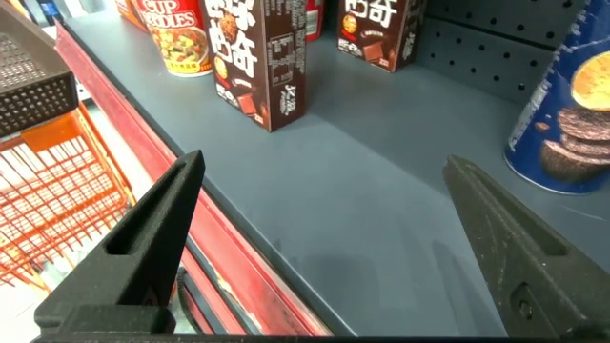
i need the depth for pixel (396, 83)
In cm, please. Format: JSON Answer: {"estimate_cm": 34.6}
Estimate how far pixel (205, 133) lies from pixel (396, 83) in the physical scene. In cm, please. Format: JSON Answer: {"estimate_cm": 21.2}
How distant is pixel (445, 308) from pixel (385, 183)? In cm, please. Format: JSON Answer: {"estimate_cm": 9.5}
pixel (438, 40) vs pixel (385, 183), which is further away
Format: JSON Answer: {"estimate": "pixel (438, 40)"}
